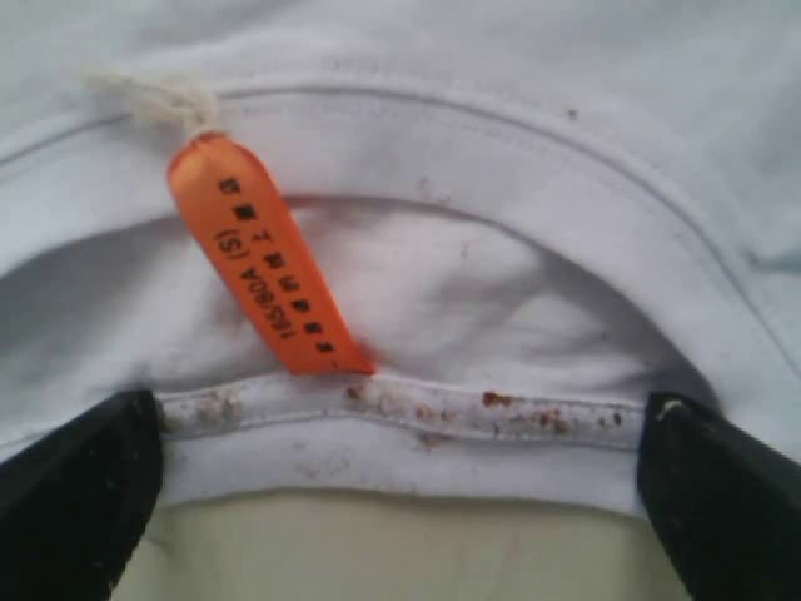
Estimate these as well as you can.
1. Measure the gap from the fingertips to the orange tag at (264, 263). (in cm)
5
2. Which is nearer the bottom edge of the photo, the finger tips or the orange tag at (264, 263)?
the finger tips
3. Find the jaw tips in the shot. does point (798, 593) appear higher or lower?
lower
